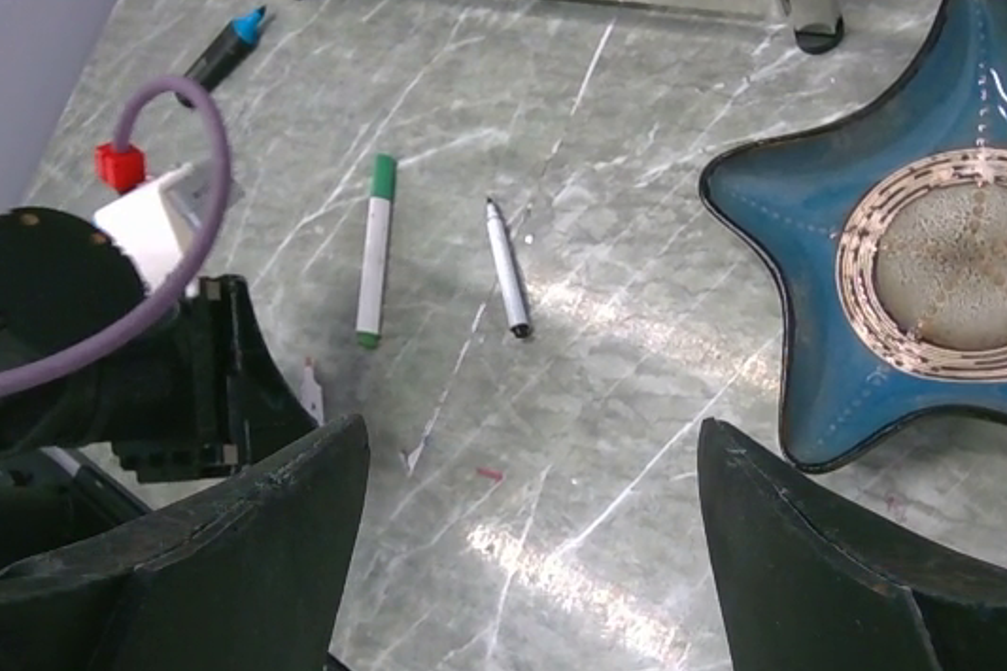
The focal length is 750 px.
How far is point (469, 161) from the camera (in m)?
0.449
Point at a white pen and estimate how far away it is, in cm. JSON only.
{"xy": [499, 244], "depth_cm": 41.7}
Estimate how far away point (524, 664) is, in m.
0.362
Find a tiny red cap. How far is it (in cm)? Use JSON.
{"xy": [121, 169], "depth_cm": 35.6}
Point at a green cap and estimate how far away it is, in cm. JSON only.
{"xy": [382, 169], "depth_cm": 46.8}
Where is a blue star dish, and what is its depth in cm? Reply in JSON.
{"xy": [945, 235], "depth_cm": 31.8}
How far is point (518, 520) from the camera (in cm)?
38.1
